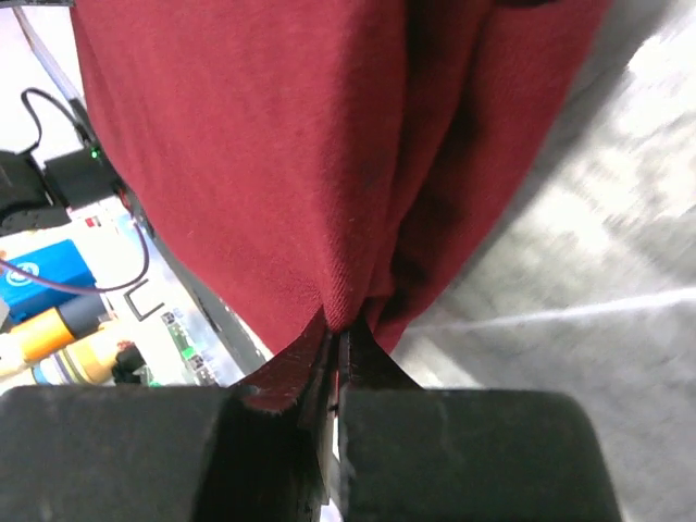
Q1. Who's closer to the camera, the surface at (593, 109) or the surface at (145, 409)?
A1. the surface at (145, 409)

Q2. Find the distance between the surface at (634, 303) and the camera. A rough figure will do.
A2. 8 centimetres

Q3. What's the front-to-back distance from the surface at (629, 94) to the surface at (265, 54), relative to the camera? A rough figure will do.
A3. 4 centimetres

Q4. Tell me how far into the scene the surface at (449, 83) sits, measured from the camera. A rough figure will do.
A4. 8 centimetres

